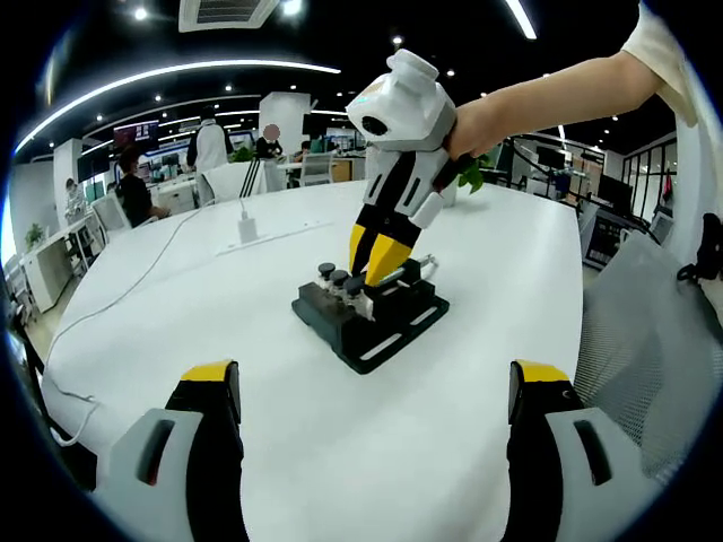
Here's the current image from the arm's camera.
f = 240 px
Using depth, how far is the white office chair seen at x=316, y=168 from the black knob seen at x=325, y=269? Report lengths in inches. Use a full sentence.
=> From the white office chair seen at x=316, y=168 to the black knob seen at x=325, y=269 it is 125.8 in.
